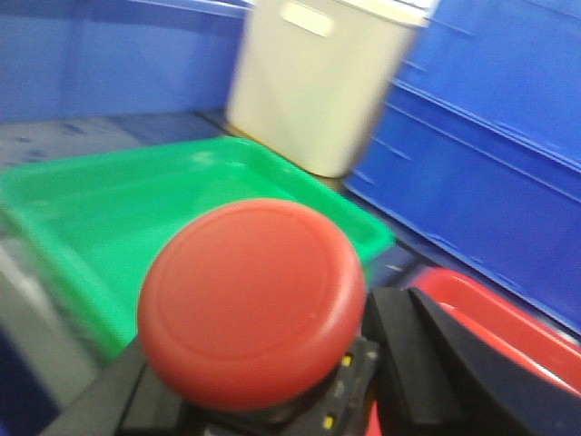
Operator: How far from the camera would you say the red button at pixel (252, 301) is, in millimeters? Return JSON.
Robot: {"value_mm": 76}
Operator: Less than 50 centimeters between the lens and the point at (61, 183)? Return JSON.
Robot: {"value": true}
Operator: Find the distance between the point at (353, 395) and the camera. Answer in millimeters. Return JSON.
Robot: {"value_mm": 84}
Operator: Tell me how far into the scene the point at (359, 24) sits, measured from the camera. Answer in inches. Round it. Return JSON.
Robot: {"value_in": 21}
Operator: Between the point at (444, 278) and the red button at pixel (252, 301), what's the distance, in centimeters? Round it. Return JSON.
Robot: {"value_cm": 42}
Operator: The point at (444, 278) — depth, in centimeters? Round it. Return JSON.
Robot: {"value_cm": 46}
